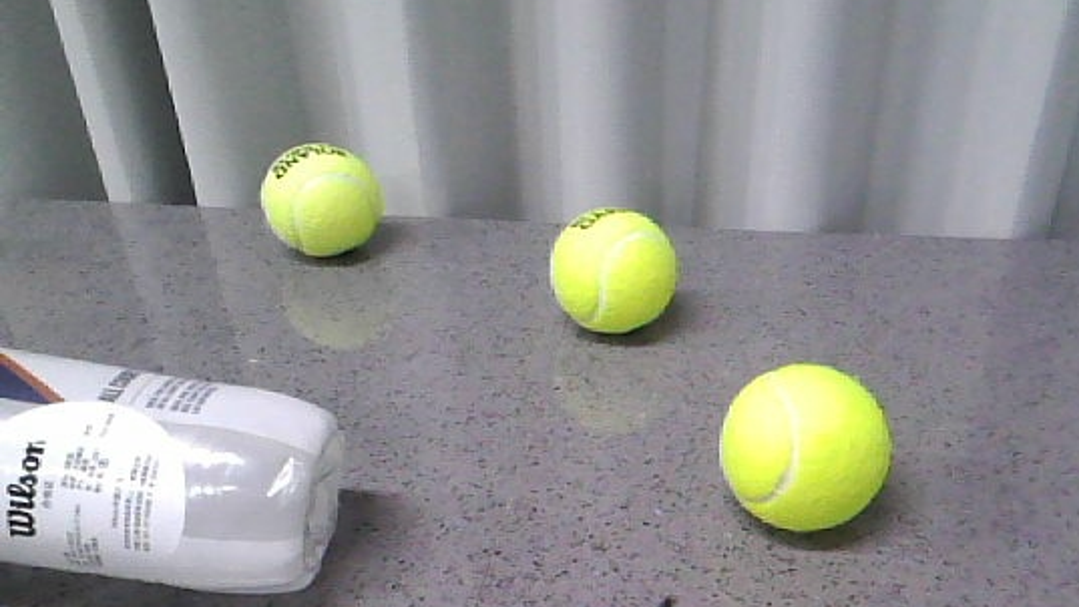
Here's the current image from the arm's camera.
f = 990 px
The physical width of the tennis ball at (x=806, y=441) comes out to 64 millimetres.
